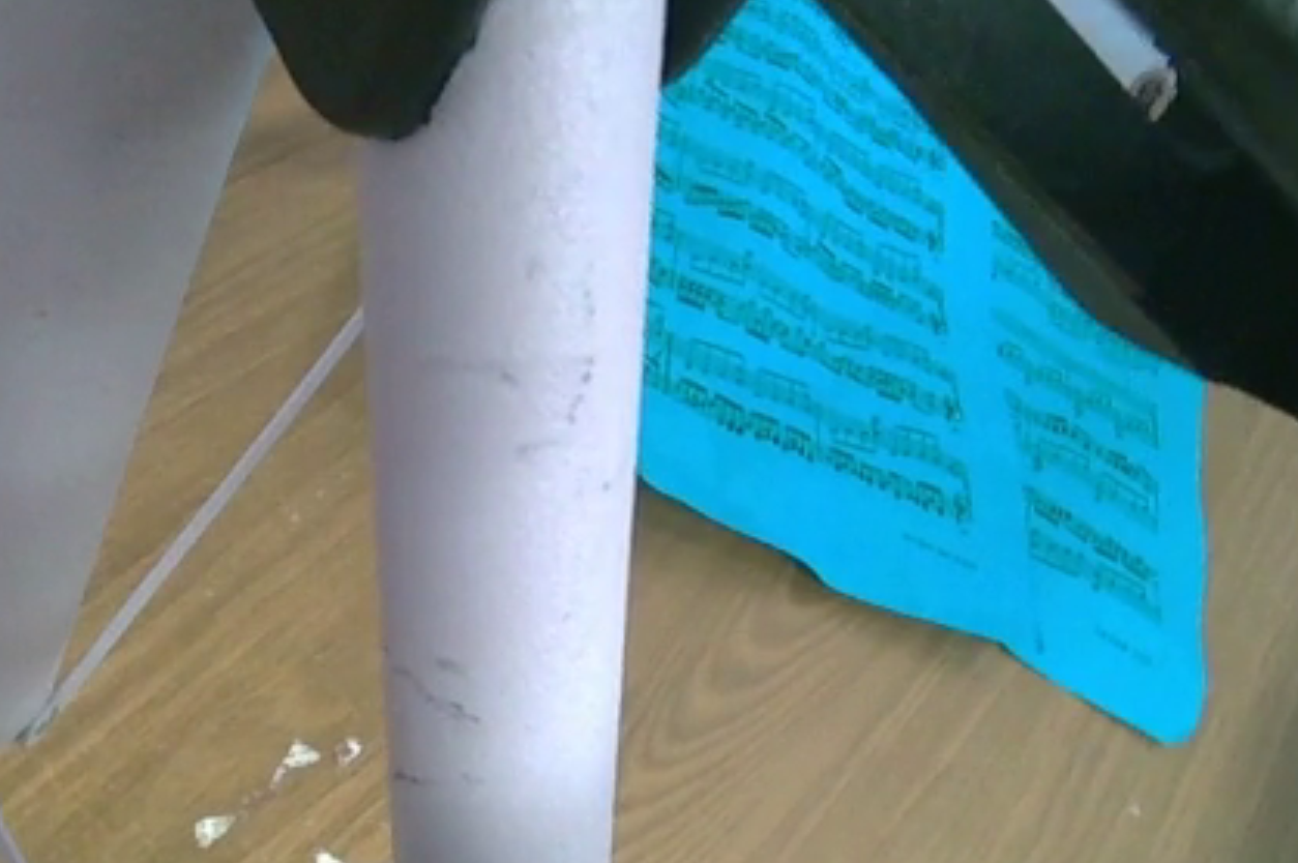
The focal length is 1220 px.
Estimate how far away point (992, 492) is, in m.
0.387
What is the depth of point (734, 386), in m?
0.356
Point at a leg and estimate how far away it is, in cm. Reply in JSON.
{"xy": [510, 209], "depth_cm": 5.5}
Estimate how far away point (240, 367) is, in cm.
30.4
